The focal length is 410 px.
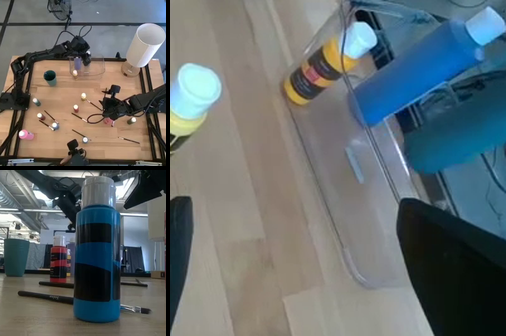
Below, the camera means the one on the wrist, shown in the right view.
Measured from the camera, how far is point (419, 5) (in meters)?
2.96

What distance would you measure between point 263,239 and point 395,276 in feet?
0.49

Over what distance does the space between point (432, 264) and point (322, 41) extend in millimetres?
311

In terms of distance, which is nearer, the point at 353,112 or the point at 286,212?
the point at 286,212

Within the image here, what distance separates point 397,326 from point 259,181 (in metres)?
0.18

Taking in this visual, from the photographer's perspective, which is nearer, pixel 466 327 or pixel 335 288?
pixel 466 327

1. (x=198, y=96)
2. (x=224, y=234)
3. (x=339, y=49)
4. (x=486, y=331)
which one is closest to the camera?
(x=486, y=331)

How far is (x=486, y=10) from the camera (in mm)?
384

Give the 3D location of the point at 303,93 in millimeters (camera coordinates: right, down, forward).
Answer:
(-34, -73, 400)

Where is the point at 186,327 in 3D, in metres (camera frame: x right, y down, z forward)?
(-0.099, 0.105, 0.260)

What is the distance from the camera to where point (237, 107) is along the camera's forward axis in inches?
14.23

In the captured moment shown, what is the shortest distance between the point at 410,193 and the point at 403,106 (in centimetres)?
10.1

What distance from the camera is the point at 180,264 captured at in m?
0.09

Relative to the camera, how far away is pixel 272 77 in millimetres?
408

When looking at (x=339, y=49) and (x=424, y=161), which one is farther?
(x=424, y=161)

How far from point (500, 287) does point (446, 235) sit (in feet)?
0.05

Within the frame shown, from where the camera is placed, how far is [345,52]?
0.36 metres

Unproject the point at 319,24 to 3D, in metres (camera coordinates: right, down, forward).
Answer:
(-0.024, -0.177, 0.501)

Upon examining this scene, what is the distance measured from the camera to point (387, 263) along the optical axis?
41.5cm

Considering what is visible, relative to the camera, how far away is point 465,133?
375mm

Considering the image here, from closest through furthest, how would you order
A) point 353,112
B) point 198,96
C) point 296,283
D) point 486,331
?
1. point 486,331
2. point 198,96
3. point 296,283
4. point 353,112

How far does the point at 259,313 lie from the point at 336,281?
8.4 cm

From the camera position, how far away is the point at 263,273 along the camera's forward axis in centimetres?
31.6
